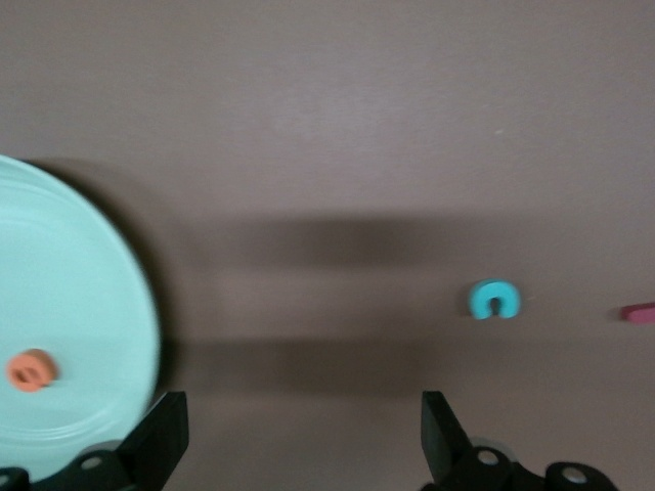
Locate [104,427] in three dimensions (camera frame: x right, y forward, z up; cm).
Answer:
(-13.7, 23.8, -10.7)

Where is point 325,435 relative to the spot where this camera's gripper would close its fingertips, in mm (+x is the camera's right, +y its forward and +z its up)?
(7, 83, -54)

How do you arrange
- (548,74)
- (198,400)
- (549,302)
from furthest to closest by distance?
1. (198,400)
2. (549,302)
3. (548,74)

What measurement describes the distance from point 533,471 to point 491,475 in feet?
0.621

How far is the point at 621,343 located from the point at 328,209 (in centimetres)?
18.6

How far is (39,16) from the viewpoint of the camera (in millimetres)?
212

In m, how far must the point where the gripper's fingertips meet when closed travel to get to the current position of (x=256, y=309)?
0.083

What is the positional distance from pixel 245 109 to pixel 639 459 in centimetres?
31.0

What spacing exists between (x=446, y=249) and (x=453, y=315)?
4.0cm

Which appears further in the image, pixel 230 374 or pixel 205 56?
pixel 230 374

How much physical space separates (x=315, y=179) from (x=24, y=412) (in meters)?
0.235

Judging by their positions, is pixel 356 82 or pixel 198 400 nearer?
pixel 356 82

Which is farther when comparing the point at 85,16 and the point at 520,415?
the point at 520,415

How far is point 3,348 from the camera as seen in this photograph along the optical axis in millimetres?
243

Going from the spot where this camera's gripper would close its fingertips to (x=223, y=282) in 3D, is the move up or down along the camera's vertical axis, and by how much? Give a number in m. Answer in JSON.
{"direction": "up", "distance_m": 0.043}

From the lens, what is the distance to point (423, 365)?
23.6cm

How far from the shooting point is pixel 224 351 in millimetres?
241

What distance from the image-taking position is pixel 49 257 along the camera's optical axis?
0.230 metres

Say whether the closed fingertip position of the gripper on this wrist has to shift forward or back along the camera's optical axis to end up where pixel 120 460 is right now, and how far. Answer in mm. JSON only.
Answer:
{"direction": "back", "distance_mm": 58}

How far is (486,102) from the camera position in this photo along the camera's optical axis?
8.16 inches

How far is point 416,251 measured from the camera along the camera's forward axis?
223 mm

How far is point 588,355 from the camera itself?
9.01 inches

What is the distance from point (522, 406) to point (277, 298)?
0.161 meters

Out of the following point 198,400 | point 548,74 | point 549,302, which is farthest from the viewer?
point 198,400

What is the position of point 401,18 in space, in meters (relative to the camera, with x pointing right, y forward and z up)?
(0.036, 0.202, 0.119)

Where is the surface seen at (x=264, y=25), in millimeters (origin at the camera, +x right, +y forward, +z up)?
(-35, 207, 118)

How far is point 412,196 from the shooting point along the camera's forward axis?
21.8 centimetres
